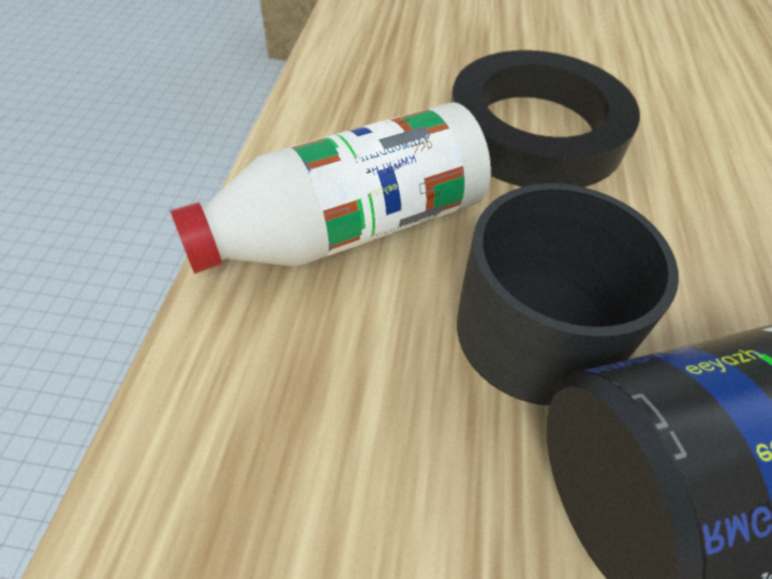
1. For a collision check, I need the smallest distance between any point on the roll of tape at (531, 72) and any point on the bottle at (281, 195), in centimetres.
2
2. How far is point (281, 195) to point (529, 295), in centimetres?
13
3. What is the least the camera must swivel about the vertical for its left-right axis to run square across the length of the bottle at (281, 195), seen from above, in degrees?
61
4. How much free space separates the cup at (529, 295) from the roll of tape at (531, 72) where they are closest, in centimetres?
6
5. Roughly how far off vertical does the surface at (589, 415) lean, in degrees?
0
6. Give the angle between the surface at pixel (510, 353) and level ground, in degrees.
89
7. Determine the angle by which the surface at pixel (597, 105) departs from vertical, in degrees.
0
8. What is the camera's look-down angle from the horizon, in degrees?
52
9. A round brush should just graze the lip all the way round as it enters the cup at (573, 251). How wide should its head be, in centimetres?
7
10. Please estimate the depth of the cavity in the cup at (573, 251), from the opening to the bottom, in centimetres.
5
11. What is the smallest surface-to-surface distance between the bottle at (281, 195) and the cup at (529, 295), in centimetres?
3
